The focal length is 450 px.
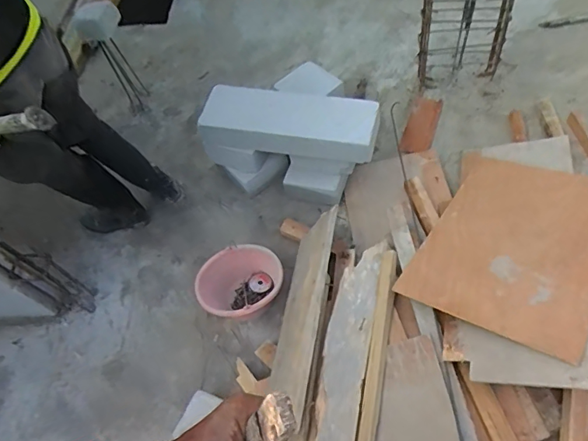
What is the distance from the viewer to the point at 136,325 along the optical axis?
63.09 inches

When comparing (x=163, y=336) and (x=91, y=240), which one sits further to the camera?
(x=91, y=240)

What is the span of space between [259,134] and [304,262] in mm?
513

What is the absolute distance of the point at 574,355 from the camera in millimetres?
987

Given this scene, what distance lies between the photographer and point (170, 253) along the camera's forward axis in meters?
1.708

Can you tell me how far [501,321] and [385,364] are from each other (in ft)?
1.092

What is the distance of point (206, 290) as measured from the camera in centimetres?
154.0

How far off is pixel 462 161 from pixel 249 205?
2.795ft

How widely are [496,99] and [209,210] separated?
132.5 cm

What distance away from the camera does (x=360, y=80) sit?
2083mm

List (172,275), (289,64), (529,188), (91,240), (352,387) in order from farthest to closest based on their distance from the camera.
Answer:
(289,64) > (91,240) > (172,275) > (529,188) > (352,387)

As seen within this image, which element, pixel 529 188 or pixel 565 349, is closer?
pixel 565 349

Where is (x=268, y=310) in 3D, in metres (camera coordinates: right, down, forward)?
(-0.076, 0.293, 1.489)

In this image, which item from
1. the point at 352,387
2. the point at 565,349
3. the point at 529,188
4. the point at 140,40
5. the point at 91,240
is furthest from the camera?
the point at 140,40

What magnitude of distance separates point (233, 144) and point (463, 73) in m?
1.119

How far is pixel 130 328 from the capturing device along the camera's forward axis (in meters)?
1.592

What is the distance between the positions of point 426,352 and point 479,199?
564 mm

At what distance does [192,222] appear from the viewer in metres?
1.829

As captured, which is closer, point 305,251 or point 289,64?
point 305,251

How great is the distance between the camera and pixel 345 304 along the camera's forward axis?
1.314 metres

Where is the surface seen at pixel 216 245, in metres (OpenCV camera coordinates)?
(-0.290, 0.099, 1.822)

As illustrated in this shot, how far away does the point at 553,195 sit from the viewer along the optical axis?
140.0cm

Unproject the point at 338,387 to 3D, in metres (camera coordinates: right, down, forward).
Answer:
(0.121, 0.443, 1.183)
